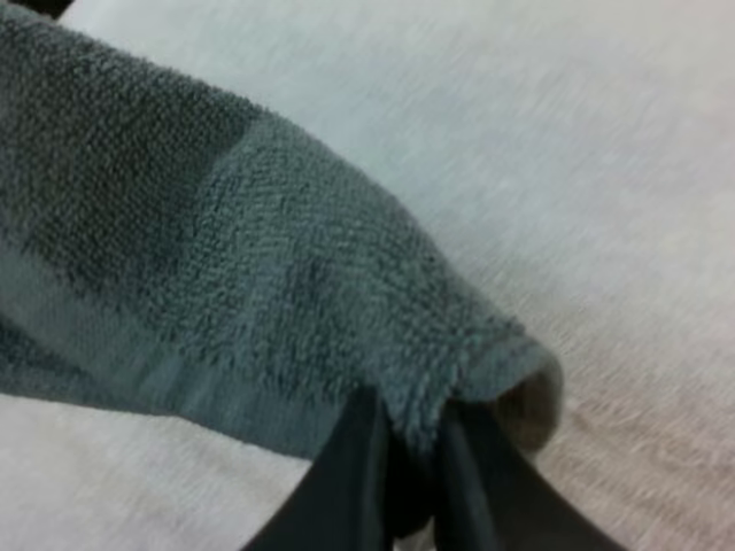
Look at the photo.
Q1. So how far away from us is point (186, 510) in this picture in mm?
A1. approx. 468mm

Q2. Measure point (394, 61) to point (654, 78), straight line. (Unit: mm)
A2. approx. 190mm

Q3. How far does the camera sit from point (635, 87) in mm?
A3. approx. 488mm

